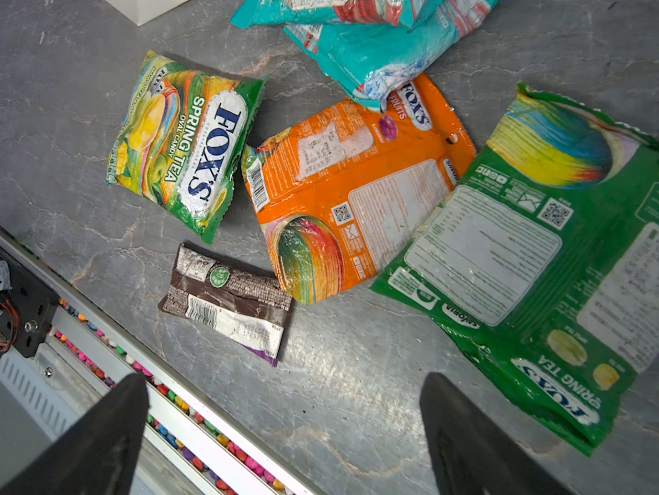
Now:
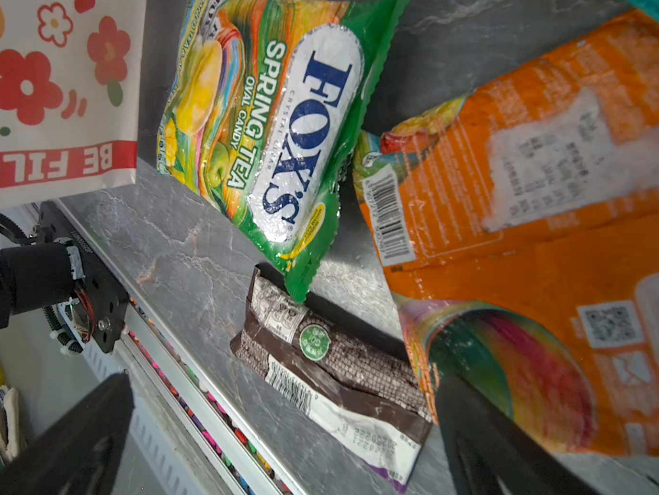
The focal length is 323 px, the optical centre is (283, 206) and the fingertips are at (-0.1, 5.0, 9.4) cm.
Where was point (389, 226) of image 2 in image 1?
[258, 189]
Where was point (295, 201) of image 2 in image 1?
[208, 187]
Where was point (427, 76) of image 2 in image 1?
[281, 121]
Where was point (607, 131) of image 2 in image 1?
[337, 137]
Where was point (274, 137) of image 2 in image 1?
[196, 149]
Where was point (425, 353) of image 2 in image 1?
[276, 251]
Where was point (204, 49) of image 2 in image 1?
[152, 99]
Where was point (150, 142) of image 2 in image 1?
[99, 163]
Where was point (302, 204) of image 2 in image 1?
[212, 188]
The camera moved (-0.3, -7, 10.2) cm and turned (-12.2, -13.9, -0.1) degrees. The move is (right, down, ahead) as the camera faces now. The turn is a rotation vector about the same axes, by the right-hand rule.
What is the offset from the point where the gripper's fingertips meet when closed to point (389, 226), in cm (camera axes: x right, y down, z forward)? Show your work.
Same point in image 1: (258, 189)
Lens distortion: small
Corrected for the turn = (258, 189) rotated by (12.2, 13.9, 0.1) degrees = (338, 117)
Shift in y = 117 - 226 = -109 px
Pixels from centre = 117 - 206 = -89 px
Depth = (focal length · move down - pixels from centre · move ahead) / shift = (323 · (-7) - (-89) · 10.2) / (-109) = (-2261 - (-907.8)) / (-109) = -1353.2 / (-109) = 12.4 cm
Right of the camera = (x - centre x) · depth / focal length = (389 - 283) · 12.4 / 323 = 4.1 cm
Down from the camera = (y - centre y) · depth / focal length = (226 - 206) · 12.4 / 323 = 0.8 cm
Offset = (right, down, depth) - fingertips = (4.1, 0.8, 12.4) - (-0.1, 5.0, 9.4) = (4.2, -4.2, 3.0) cm
If I closed now, would that point be between the fingertips? no
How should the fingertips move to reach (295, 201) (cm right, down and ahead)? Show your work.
Same point in image 1: (208, 187)
Lens distortion: small
Corrected for the turn = (208, 187) rotated by (12.2, 13.9, 0.1) degrees = (287, 117)
Shift in y = 117 - 201 = -84 px
Pixels from centre = 117 - 206 = -89 px
Depth = (focal length · move down - pixels from centre · move ahead) / shift = (323 · (-7) - (-89) · 10.2) / (-84) = (-2261 - (-907.8)) / (-84) = -1353.2 / (-84) = 16.1 cm
Right of the camera = (x - centre x) · depth / focal length = (295 - 283) · 16.1 / 323 = 0.6 cm
Down from the camera = (y - centre y) · depth / focal length = (201 - 206) · 16.1 / 323 = -0.2 cm
Offset = (right, down, depth) - fingertips = (0.6, -0.2, 16.1) - (-0.1, 5.0, 9.4) = (0.7, -5.2, 6.7) cm
If I closed now, would that point be between the fingertips? no
